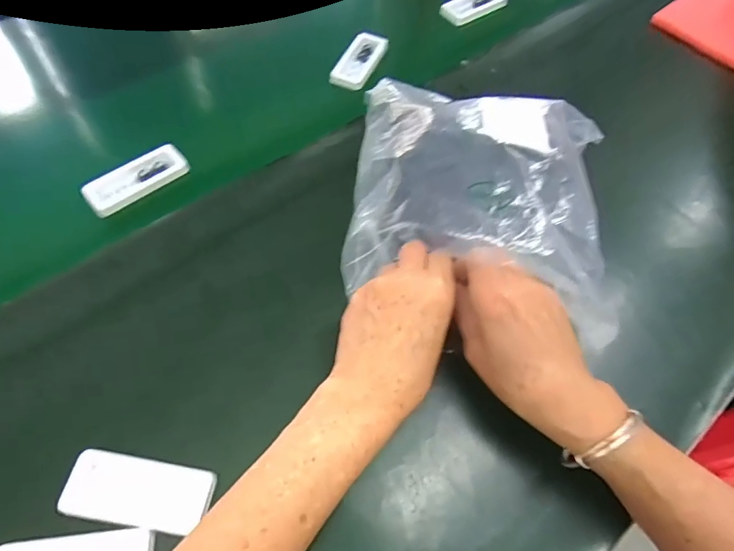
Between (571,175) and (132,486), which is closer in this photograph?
(132,486)

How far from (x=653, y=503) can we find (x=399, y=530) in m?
0.150

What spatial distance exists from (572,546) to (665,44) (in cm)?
58.4

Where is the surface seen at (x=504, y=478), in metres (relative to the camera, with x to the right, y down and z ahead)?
(0.094, 0.138, 0.319)

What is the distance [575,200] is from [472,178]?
3.36 inches

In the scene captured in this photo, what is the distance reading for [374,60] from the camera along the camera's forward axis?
0.538 meters

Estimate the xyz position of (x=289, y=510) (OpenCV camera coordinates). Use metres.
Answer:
(-0.038, 0.115, 0.229)

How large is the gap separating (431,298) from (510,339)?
0.054m

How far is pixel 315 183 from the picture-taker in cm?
43.6

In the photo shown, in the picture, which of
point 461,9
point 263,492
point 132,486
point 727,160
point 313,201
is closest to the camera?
point 263,492

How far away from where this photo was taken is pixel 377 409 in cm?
26.8

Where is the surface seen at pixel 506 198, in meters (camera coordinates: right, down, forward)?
(0.096, -0.053, 0.323)

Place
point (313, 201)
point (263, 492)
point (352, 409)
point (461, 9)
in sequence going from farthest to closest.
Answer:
point (461, 9)
point (313, 201)
point (352, 409)
point (263, 492)

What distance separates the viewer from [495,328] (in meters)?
0.295

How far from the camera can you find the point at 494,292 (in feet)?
0.977

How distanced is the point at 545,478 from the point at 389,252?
0.191 m

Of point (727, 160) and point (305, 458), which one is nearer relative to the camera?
point (305, 458)

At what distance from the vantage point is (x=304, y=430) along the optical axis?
260 mm

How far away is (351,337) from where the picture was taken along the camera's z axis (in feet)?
0.992

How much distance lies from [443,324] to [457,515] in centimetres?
12.6

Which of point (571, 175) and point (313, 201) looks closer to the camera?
point (571, 175)

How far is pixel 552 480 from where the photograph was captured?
12.48 inches

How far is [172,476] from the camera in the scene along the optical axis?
0.974 ft
